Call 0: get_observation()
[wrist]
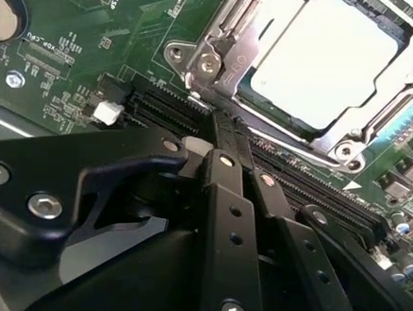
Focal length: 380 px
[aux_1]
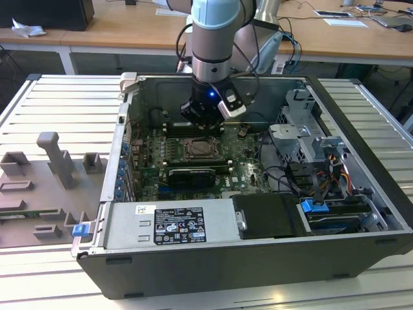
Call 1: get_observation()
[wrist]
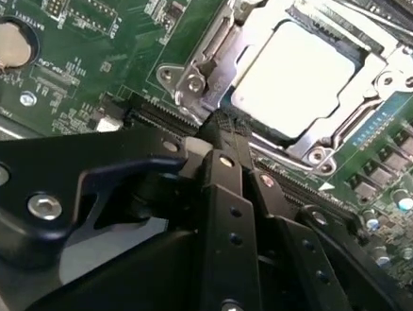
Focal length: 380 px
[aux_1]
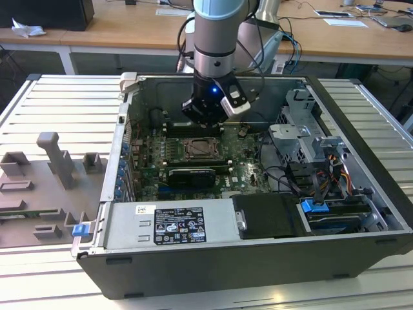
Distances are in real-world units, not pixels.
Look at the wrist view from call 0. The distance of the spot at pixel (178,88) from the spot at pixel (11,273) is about 10 cm.
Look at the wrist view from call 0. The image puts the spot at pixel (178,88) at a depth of 15 cm.
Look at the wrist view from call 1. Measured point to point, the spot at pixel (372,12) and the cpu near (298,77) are 4 cm apart.
